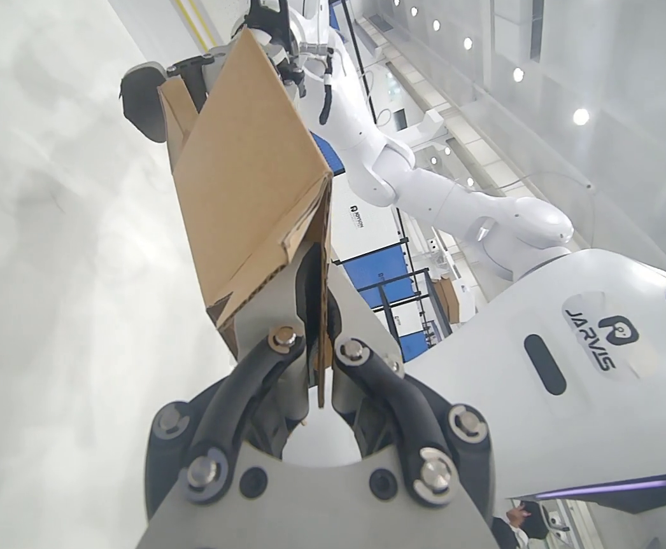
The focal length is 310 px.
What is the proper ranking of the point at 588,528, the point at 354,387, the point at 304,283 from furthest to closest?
the point at 588,528, the point at 304,283, the point at 354,387

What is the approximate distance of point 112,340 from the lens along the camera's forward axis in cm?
27.7

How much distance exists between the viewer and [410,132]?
5.86m

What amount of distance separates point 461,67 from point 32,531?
23.002 feet

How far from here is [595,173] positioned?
12.805ft

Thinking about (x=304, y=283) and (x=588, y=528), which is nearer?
(x=304, y=283)

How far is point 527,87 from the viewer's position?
435.2cm

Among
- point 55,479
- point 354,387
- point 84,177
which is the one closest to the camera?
point 354,387

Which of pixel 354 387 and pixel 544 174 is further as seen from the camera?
pixel 544 174

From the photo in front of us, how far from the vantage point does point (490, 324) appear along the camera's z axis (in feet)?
1.36

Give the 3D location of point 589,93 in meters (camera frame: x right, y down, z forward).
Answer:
(3.105, -2.183, 3.510)

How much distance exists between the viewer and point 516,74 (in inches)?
173.50

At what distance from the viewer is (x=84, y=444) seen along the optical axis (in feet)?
0.73

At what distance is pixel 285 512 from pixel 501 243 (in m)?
0.55

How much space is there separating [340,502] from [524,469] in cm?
39.4

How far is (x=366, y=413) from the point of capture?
0.09 metres

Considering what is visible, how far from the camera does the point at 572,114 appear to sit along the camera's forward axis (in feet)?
12.71

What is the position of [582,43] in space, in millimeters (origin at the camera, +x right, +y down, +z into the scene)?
(2905, -2679, 3311)

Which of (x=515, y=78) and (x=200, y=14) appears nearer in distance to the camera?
(x=200, y=14)

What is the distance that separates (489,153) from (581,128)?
1.69 metres

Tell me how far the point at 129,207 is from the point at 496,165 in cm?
614.2

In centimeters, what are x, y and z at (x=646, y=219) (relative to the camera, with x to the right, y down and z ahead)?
(369.4, -64.8, 345.9)

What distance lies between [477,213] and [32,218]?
1.863 feet
